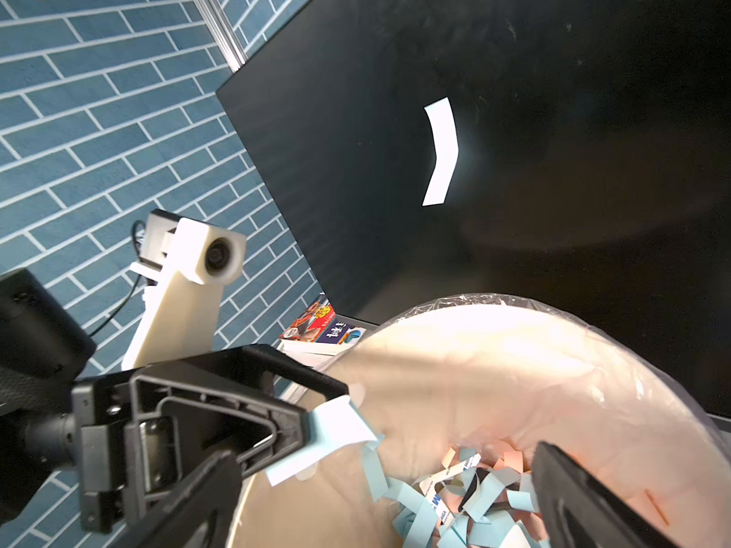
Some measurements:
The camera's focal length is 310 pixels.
### Should the end effector go left or right so it's aligned with the black monitor? Reply in plain English.
From the hand's current position, the black monitor is to the right.

### Along the approach vector, what's the offset from the TCP to the black monitor? Reply in plain English.
The forward distance from the fingertips along the tool axis to the black monitor is 0.132 meters.

### The black monitor relative to the end effector axis, up/down, as seen from the wrist camera? Reply in plain English.
In the gripper frame, the vertical correction needed to align with the black monitor is 0.043 meters up.

